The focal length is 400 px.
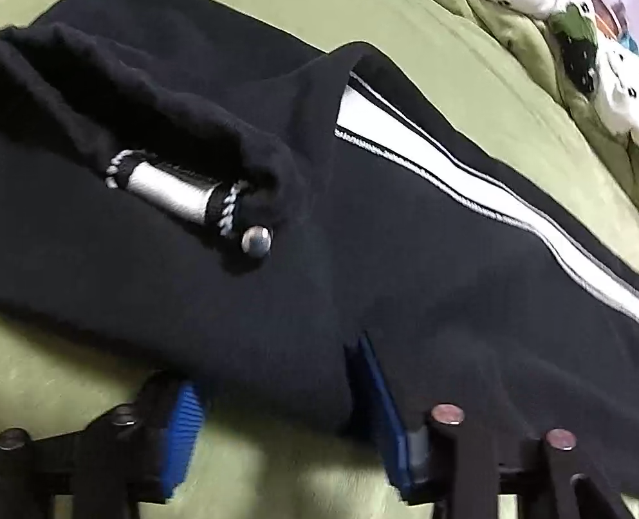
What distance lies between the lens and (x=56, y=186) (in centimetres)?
9.8

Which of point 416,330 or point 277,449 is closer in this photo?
point 277,449

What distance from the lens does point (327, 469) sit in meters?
0.129

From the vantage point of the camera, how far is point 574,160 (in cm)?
53.1

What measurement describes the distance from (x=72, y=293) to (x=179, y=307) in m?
0.030

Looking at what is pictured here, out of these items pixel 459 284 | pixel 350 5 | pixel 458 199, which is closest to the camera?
pixel 459 284

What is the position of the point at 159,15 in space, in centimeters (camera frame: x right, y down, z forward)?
(-8.8, -13.9, 18.0)

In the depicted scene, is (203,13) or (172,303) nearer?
(172,303)

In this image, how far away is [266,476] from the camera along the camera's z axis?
4.62 inches

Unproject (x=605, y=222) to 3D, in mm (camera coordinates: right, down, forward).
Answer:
(424, -48, 472)

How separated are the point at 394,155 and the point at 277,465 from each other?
17.5 centimetres

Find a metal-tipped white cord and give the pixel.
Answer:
(256, 240)

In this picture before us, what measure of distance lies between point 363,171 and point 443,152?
0.085 m

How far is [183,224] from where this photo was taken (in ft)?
0.351

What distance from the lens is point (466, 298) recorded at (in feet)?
0.615

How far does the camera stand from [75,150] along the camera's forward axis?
10.1cm

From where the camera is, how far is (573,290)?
0.878ft

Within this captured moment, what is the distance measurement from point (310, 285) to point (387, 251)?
69 mm
